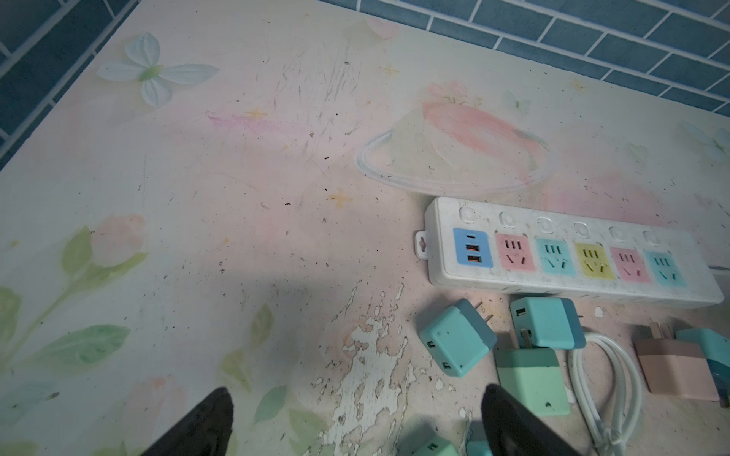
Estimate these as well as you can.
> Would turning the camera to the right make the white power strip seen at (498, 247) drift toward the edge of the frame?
no
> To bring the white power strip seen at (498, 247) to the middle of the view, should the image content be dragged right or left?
left
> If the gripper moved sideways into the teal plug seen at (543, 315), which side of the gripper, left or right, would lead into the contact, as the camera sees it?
right
